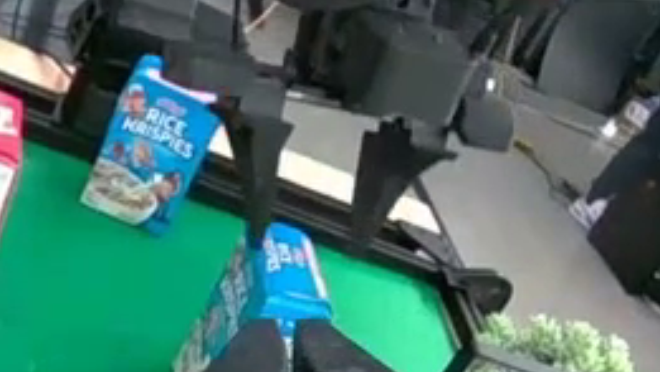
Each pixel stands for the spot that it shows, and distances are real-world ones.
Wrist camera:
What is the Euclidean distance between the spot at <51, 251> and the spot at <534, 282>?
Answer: ~2.85 m.
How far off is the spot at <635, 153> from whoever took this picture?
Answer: ~4.01 m.
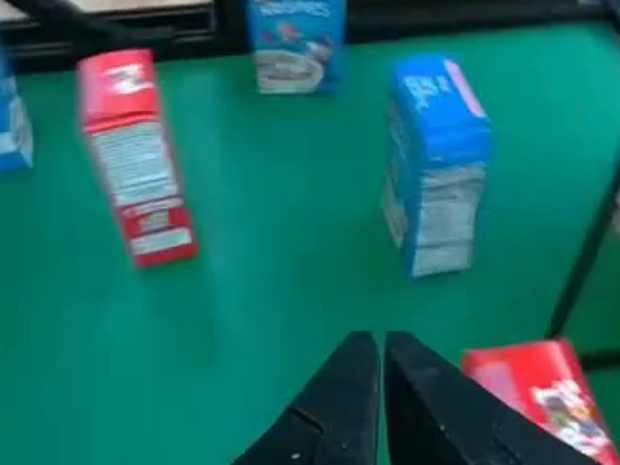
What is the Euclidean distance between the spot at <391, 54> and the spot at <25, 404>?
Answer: ~0.44 m.
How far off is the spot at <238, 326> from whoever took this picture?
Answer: ~0.40 m.
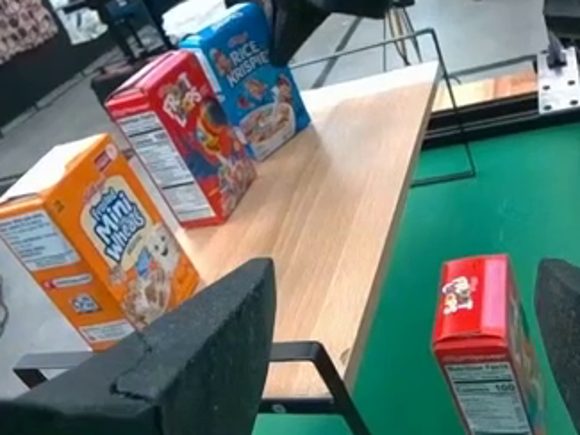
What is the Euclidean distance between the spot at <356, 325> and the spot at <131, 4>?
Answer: ~4.32 m.
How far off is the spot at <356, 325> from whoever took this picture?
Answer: ~0.32 m.
